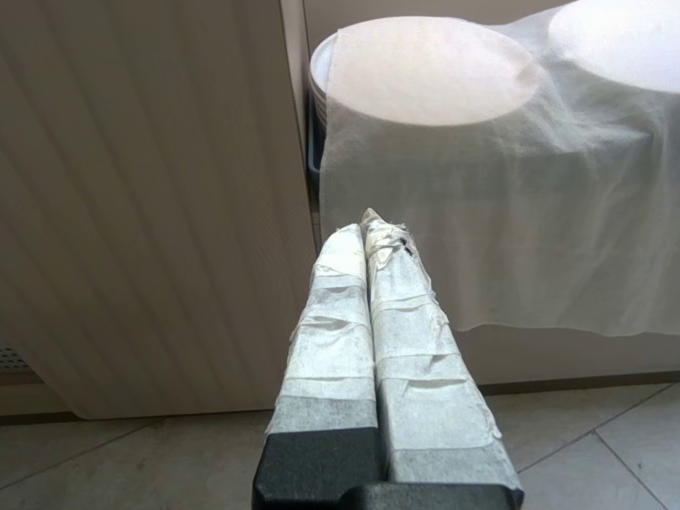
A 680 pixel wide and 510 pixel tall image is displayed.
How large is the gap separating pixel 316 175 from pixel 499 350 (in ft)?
1.26

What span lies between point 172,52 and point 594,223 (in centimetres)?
43.2

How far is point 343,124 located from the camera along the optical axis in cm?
47.1

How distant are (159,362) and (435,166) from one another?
444mm

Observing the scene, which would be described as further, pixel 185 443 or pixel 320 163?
pixel 185 443

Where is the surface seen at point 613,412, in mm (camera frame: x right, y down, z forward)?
(416, 241, 746)

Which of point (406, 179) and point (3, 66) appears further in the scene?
point (406, 179)

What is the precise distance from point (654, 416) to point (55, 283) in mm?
849

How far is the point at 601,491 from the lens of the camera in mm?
670

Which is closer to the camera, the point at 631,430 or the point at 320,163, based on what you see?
the point at 320,163

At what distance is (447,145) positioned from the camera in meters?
0.46

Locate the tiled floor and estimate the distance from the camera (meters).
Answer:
(673, 460), 0.694 meters

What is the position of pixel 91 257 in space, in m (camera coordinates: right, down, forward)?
(-0.265, 0.003, 0.510)

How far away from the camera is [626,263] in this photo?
1.793 feet

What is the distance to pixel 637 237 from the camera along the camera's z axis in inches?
20.67

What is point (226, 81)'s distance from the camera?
38.1 centimetres

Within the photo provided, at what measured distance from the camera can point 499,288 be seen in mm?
569

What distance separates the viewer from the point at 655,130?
0.47 m
